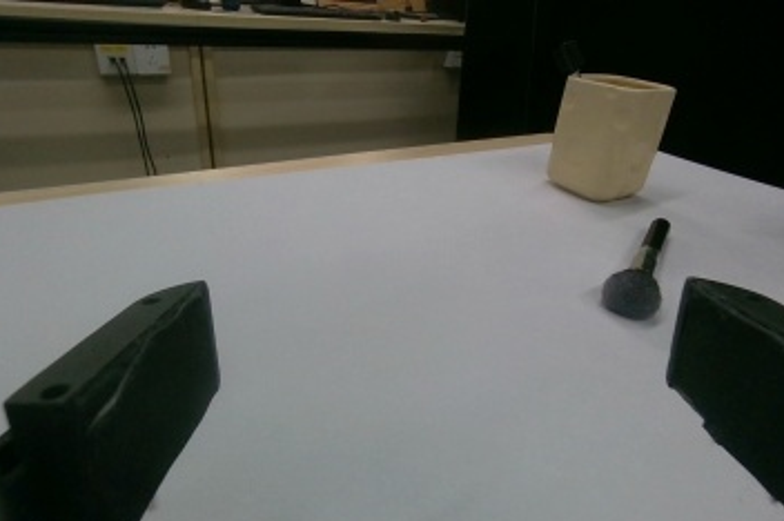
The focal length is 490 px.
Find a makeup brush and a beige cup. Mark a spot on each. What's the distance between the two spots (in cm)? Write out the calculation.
Makeup brush: at (631, 297), depth ≈ 29.7 cm
Beige cup: at (615, 105), depth ≈ 42.9 cm
Gap in the image plane ≈ 17.1 cm
Depth gap = 42.9 − 29.7 = 13.2 cm
Distance = √(gap in the image plane² + depth gap²) = √(17.1² + 13.2²) = 21.6 cm
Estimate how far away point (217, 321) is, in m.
0.269
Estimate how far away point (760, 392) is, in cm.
7.6
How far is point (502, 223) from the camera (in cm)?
41.4
